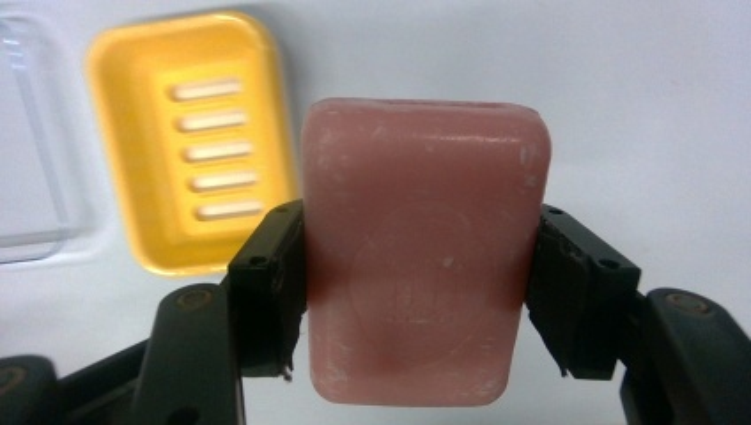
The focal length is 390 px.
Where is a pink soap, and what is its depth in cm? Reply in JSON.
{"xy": [425, 170], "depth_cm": 6.8}
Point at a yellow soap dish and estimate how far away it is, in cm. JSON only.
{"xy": [186, 75], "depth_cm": 21.1}
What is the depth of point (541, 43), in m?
0.216
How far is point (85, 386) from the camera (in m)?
0.056
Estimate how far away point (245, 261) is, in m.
0.067
